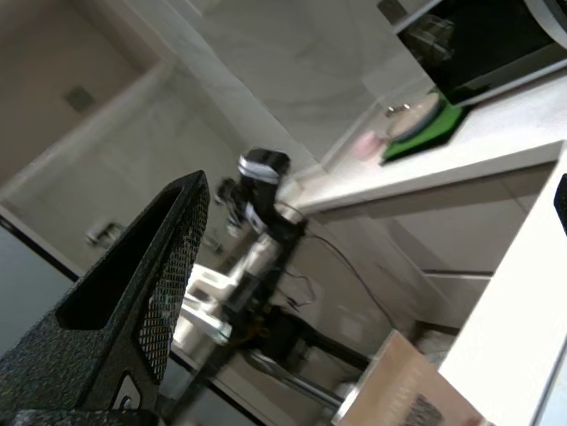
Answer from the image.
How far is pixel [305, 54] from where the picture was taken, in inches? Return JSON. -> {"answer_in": 72.2}
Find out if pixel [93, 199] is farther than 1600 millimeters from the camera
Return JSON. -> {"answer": true}
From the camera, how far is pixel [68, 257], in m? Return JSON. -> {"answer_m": 1.725}
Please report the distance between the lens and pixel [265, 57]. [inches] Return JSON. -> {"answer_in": 70.2}
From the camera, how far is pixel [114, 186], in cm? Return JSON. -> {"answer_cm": 218.1}
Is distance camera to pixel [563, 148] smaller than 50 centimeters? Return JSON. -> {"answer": false}
